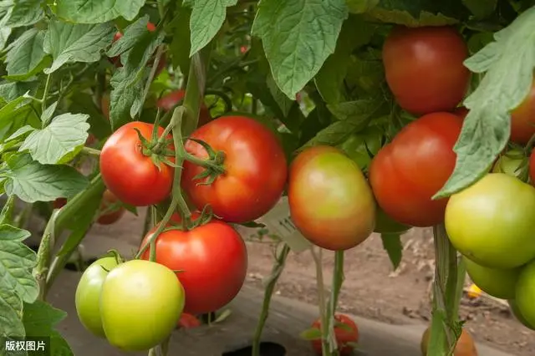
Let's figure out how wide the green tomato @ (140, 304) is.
2.7 inches

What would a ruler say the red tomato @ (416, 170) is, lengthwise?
3.4 inches

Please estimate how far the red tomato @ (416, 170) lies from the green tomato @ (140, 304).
8.9 inches

